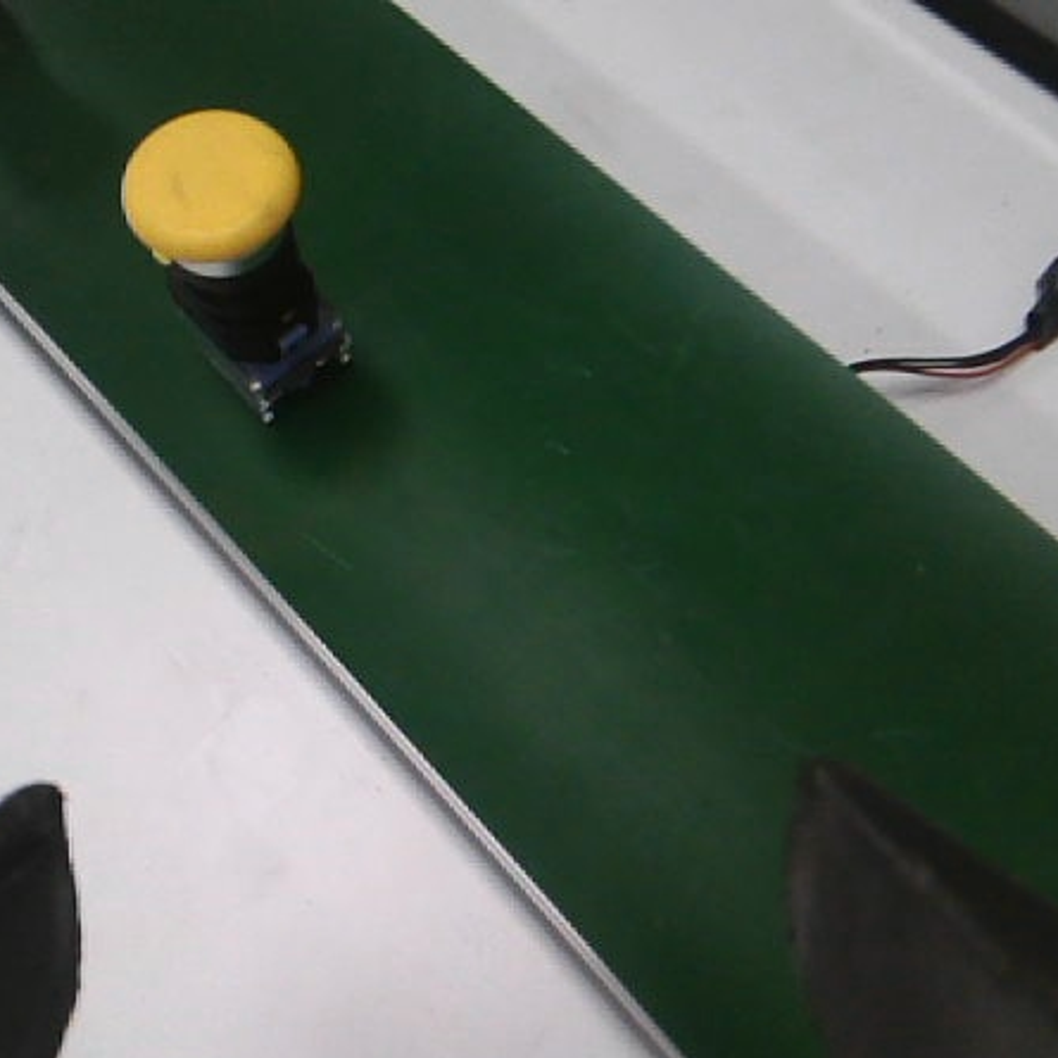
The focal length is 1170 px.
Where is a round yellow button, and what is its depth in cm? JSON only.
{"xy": [210, 179], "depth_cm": 24.7}
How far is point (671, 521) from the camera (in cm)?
28.7
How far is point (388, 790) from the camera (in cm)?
33.7
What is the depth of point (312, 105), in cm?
34.3
